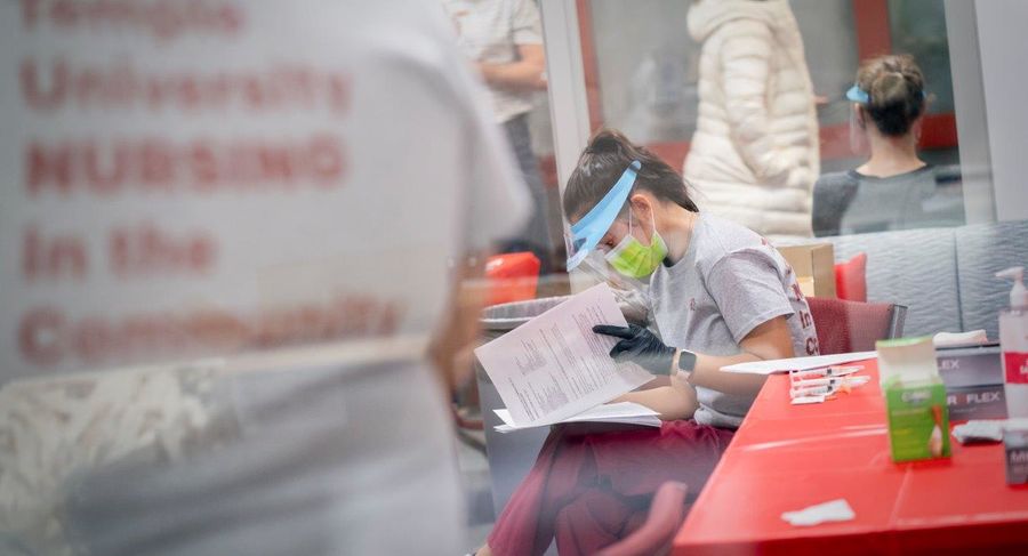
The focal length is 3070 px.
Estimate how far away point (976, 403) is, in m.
4.172
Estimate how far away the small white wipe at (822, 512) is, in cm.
390.7
